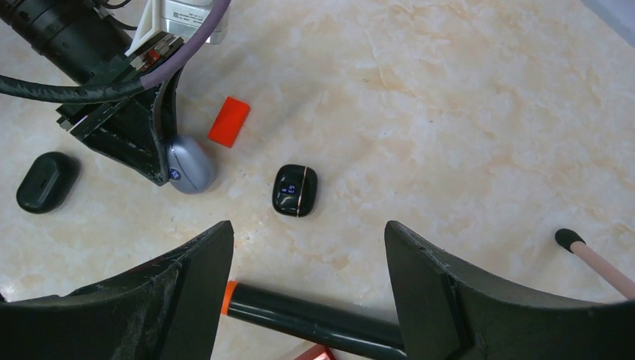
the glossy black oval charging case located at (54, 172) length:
6.4 centimeters
